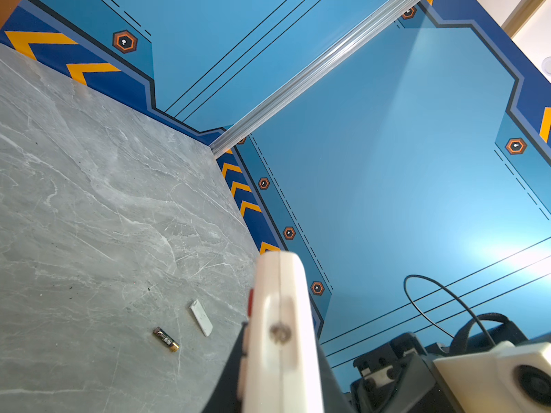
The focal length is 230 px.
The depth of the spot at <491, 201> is 637 mm.
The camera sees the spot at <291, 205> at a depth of 828 mm.
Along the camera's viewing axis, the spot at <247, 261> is 678 mm out.
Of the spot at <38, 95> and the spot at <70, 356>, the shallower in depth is the spot at <70, 356>.
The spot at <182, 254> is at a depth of 465 mm.
